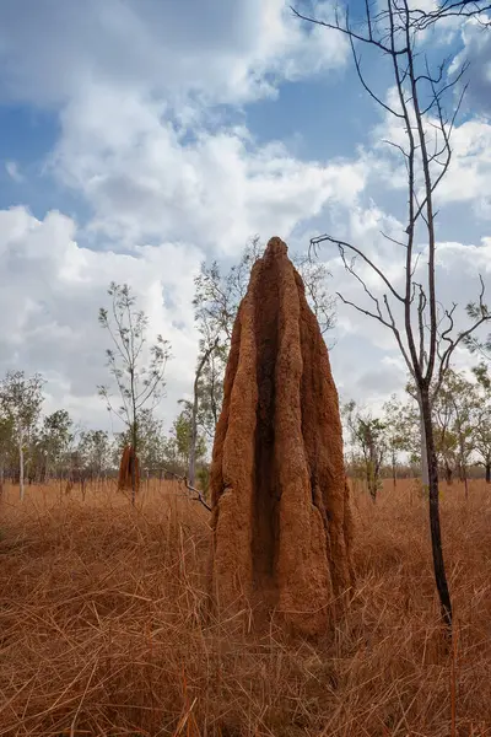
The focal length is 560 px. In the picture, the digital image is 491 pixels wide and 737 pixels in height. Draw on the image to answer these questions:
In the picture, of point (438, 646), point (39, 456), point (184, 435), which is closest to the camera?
point (438, 646)

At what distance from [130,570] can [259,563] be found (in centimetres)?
122

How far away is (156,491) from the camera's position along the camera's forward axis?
30.9 feet

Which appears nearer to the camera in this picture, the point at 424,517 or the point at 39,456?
the point at 424,517

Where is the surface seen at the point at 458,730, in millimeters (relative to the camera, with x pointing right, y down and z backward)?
(811, 1377, -2143)

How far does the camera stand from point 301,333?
4293 millimetres

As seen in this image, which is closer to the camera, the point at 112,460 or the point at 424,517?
the point at 424,517

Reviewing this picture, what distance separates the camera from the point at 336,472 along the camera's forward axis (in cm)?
385

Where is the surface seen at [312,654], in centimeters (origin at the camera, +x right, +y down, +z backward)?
(36, 155, -305)

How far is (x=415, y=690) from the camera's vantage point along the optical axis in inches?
96.5

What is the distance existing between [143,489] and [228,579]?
6.89 m

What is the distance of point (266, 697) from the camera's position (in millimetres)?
2309

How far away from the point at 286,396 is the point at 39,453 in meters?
31.8

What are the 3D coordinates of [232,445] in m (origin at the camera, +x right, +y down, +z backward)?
(-0.08, 0.50, -3.67)

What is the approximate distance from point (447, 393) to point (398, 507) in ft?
37.5

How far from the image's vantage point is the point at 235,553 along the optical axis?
11.4ft

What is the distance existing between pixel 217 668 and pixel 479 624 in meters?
1.89

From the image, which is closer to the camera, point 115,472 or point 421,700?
point 421,700

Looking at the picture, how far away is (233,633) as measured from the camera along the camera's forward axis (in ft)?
10.2

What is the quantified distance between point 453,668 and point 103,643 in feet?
4.75

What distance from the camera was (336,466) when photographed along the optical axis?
387cm

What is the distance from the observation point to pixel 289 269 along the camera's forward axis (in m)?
4.40

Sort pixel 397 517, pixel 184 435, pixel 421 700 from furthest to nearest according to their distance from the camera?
pixel 184 435 > pixel 397 517 > pixel 421 700
